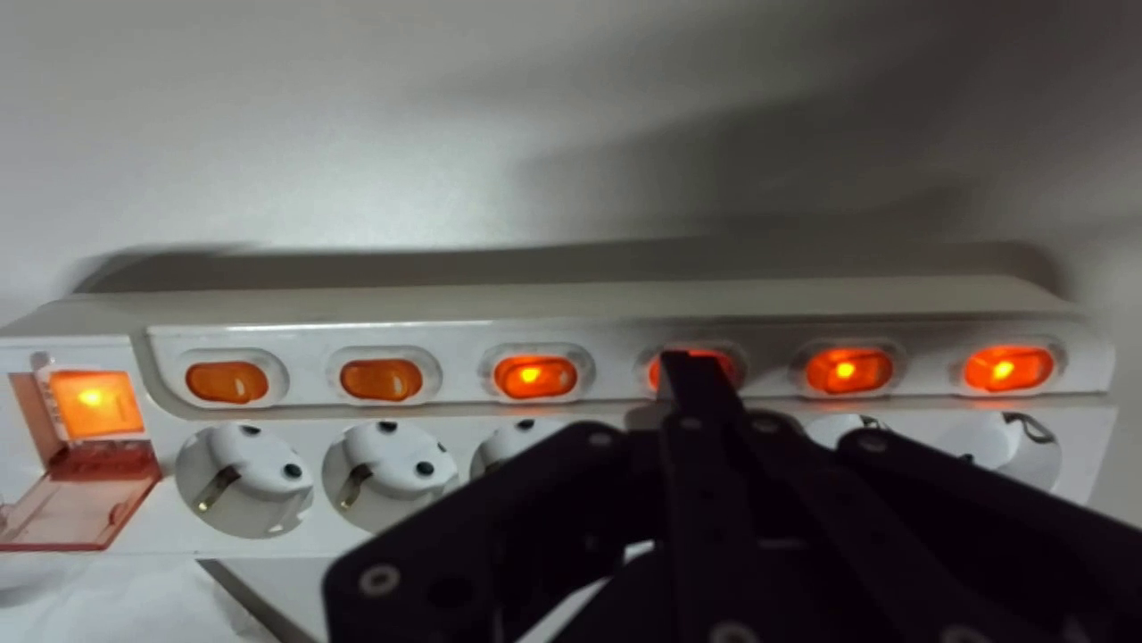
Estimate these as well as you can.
[request] Taking the camera as the origin, where is the larger lit square switch? Express it as x, y, z in mm along x right, y up, z backward.
[reply] -134, -23, -183
[request] where is the white power strip relative to the camera? answer as x, y, z in mm, using x right, y up, z backward.
[reply] -1, 6, -183
